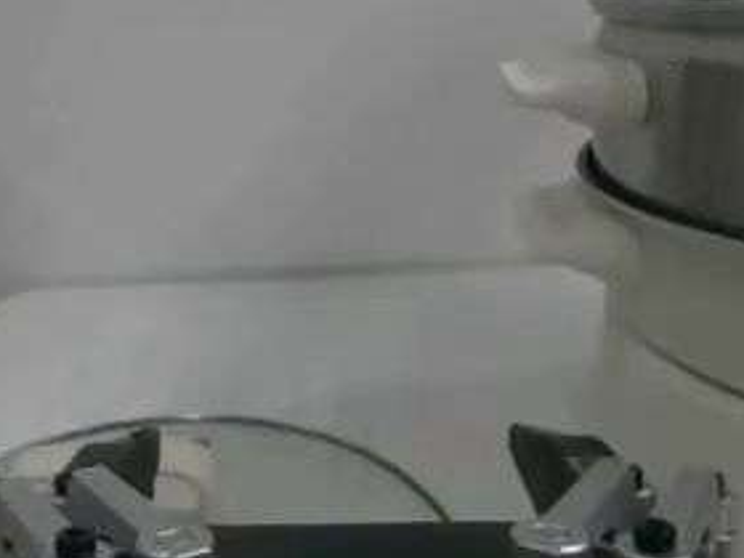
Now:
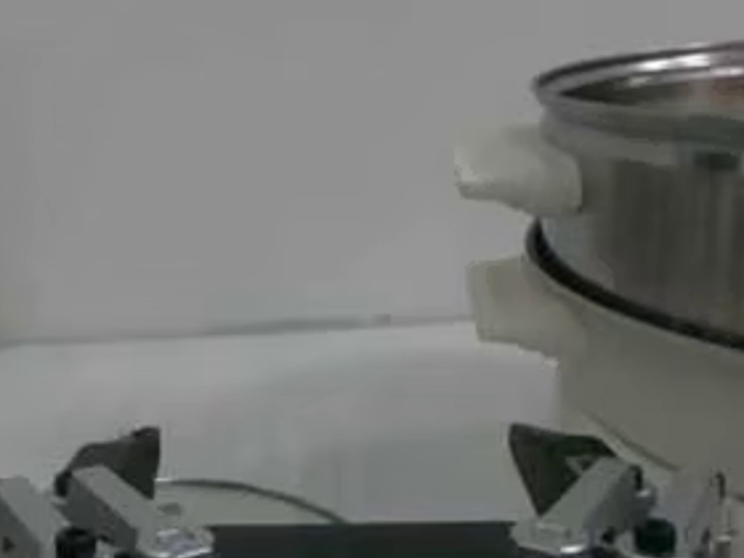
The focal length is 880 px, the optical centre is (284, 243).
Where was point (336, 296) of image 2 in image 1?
[361, 238]
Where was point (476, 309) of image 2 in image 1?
[525, 231]
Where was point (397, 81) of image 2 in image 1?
[429, 14]
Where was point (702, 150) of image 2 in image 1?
out of view
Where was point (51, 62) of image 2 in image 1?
out of view
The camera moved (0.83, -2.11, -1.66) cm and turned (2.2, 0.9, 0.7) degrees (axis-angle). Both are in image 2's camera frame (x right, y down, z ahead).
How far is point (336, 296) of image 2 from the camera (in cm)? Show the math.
Match in image 1: (361, 238)
Lens distortion: small
Corrected for the turn = (361, 238) rotated by (-2.2, -0.9, -0.7) degrees = (347, 271)
Disparity in y = 271 - 296 = -25 px
Pixels from centre = 271 - 243 = 28 px
Depth = (focal length × move down - pixels from centre × move ahead) / disparity = (880 × (-2.11) - 28 × (-1.66)) / (-25) = (-1856.8 - (-46.48)) / (-25) = -1810.32 / (-25) = 72.4 cm
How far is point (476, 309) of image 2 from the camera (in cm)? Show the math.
Match in image 1: (525, 231)
Lens distortion: small
Corrected for the turn = (525, 231) rotated by (-2.2, -0.9, -0.7) degrees = (510, 262)
Disparity in y = 262 - 309 = -47 px
Pixels from centre = 262 - 243 = 19 px
Depth = (focal length × move down - pixels from centre × move ahead) / disparity = (880 × (-2.11) - 19 × (-1.66)) / (-47) = (-1856.8 - (-31.54)) / (-47) = -1825.26 / (-47) = 38.8 cm
